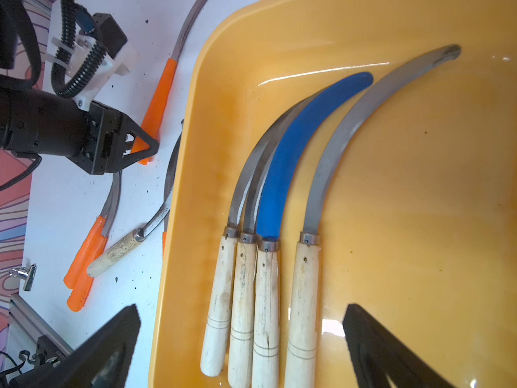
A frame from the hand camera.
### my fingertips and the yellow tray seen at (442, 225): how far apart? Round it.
~16 centimetres.

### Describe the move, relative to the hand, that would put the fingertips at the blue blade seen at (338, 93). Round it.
Right by 8 centimetres, up by 8 centimetres and forward by 15 centimetres.

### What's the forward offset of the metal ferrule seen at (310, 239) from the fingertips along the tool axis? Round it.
~9 centimetres.

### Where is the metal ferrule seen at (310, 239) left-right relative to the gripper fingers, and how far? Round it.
Right by 6 centimetres.

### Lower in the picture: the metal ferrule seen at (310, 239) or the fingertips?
The fingertips.

